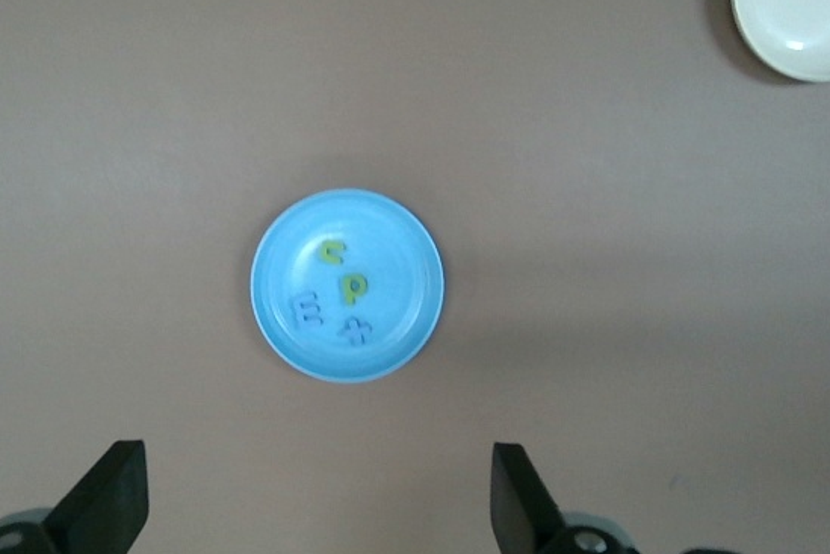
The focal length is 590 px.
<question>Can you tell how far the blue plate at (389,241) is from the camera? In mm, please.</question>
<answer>625 mm</answer>
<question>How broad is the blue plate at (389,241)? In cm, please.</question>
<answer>20.1 cm</answer>
